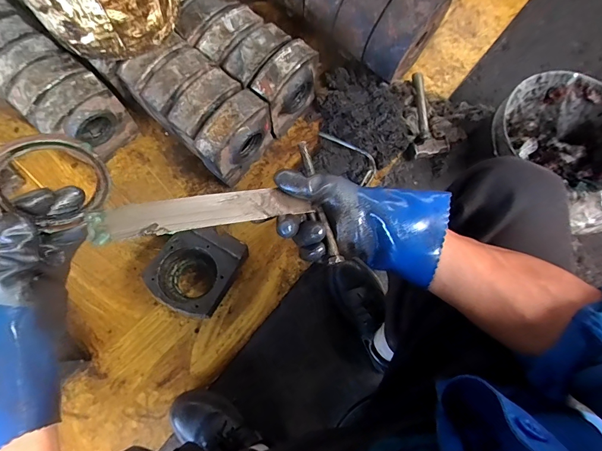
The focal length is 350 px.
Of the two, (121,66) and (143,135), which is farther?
(143,135)

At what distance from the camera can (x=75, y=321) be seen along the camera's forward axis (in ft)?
2.426

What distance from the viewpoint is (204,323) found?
29.76 inches

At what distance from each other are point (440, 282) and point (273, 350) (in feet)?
1.640

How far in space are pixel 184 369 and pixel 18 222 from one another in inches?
21.27

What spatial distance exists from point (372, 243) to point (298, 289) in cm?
44.0

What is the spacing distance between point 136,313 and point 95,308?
8.5 centimetres

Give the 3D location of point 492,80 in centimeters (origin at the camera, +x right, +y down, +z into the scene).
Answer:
(52.6, -39.9, 95.0)

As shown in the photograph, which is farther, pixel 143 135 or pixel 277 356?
pixel 143 135

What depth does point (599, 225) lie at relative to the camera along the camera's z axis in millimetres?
735

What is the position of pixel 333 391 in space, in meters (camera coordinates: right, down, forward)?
(0.070, 0.358, 0.744)

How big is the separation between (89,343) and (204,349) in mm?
244

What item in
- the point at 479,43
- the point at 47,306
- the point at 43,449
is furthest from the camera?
the point at 479,43

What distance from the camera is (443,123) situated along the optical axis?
34.32 inches

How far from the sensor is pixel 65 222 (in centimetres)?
32.1

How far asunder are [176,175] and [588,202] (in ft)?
2.930

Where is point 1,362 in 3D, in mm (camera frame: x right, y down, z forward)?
(-231, 106, 266)

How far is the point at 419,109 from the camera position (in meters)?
0.865

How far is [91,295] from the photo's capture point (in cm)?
75.1

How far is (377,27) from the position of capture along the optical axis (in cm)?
74.4

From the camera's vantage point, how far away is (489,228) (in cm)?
38.9

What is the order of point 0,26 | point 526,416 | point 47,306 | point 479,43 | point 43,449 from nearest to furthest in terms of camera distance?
1. point 526,416
2. point 43,449
3. point 47,306
4. point 0,26
5. point 479,43

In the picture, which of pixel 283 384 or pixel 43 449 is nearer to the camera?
pixel 43 449
